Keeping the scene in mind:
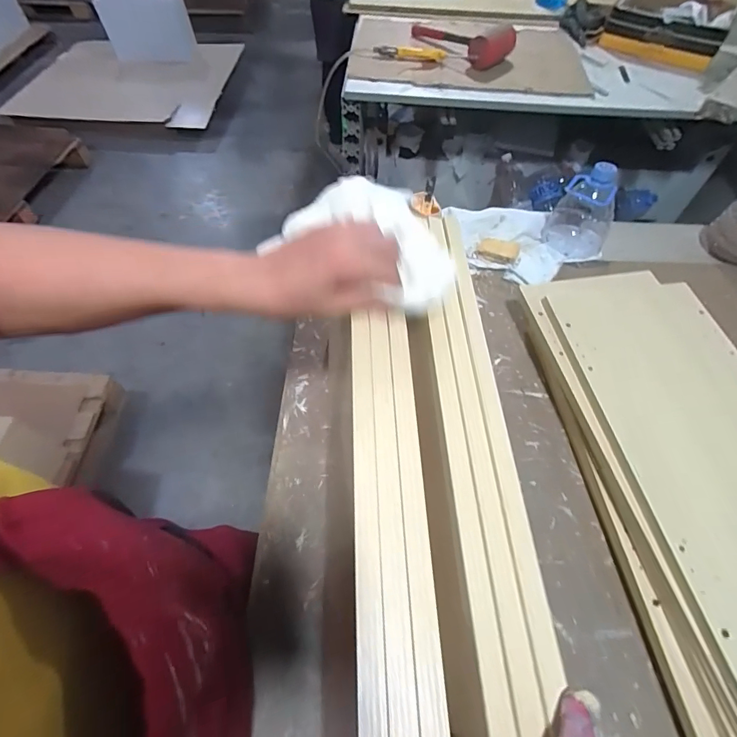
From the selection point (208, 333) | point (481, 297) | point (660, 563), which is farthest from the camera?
point (208, 333)

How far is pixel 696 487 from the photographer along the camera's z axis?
0.435m

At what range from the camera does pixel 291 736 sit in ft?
1.135

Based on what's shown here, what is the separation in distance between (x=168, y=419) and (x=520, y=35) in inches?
69.98

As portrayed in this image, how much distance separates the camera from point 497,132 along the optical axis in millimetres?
1432

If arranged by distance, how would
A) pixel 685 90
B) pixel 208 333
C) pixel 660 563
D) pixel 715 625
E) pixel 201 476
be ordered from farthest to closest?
pixel 208 333, pixel 201 476, pixel 685 90, pixel 660 563, pixel 715 625

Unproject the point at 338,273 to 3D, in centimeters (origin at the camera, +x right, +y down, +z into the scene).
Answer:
(-2.2, -7.2, 30.7)

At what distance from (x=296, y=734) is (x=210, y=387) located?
54.81 inches

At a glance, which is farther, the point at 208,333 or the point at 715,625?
the point at 208,333

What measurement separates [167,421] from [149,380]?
0.607ft

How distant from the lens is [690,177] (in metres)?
1.530

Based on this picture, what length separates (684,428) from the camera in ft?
1.528

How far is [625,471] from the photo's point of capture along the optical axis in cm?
43.2

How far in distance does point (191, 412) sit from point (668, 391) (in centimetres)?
150.2

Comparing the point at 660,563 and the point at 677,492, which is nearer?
the point at 660,563

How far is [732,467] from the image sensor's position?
43.7 centimetres

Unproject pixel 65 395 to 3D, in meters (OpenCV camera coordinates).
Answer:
(-1.050, 0.094, 1.411)

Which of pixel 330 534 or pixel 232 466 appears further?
pixel 232 466

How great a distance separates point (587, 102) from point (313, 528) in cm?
124.8

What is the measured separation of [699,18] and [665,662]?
1.553 m

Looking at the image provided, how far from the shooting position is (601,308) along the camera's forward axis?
20.90 inches

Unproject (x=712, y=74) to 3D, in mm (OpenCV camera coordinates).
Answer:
(962, -821, 1136)

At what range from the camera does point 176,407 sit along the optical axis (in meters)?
1.566
